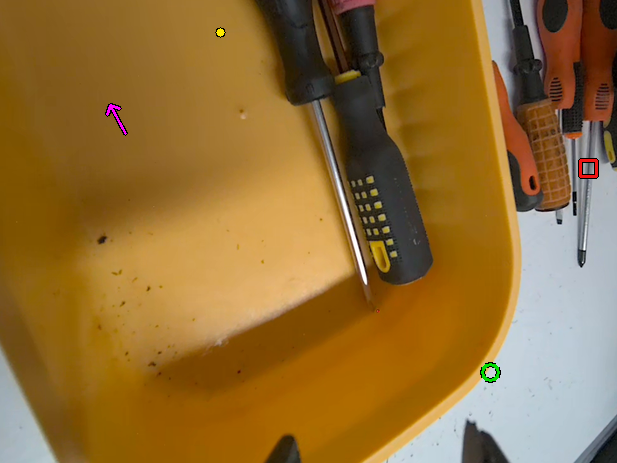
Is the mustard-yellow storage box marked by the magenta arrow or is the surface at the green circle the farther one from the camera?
the surface at the green circle

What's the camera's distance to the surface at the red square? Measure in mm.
271 millimetres

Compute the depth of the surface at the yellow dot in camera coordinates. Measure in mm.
174 millimetres

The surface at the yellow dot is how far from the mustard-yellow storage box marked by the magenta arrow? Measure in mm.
49 millimetres

